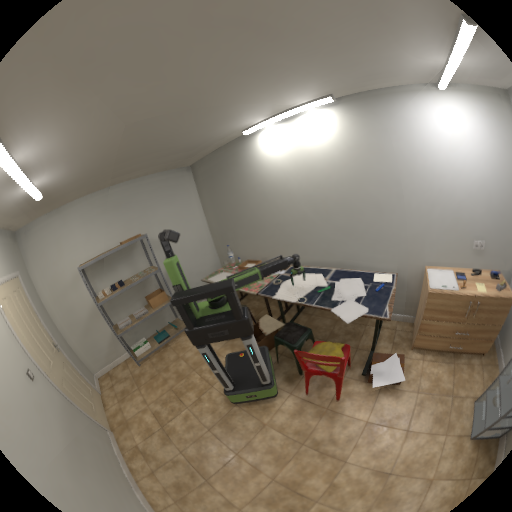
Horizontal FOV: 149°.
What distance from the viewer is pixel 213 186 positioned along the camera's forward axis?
10.009 ft

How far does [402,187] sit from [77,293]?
4.164 metres

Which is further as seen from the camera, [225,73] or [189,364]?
[189,364]

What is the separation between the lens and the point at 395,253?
167.7 cm

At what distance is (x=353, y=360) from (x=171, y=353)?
246.3 centimetres

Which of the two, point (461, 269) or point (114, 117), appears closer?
point (114, 117)

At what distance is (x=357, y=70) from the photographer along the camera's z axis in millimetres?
792

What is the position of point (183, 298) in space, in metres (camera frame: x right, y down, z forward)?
(-0.449, 0.263, 1.122)

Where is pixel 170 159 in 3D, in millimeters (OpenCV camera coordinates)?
(-1213, -1370, 2328)

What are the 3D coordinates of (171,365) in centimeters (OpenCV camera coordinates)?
(-117.8, 152.7, 222.2)

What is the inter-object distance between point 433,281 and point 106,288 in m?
3.839

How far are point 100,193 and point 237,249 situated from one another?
247.3 centimetres

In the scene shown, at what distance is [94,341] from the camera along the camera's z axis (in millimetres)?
2049

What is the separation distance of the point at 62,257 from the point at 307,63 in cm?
341.6

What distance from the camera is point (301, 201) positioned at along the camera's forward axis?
2183mm

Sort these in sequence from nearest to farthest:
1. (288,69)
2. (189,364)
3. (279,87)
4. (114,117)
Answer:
(114,117) < (288,69) < (279,87) < (189,364)

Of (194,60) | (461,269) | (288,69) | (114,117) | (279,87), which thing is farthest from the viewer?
(461,269)

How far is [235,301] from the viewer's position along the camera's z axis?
3.805ft

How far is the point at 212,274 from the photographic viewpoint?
9.960ft

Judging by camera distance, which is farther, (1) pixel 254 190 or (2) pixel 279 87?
(1) pixel 254 190

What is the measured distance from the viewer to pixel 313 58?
0.694 meters

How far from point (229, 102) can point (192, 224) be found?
246.2 cm

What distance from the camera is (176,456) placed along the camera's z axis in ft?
3.230
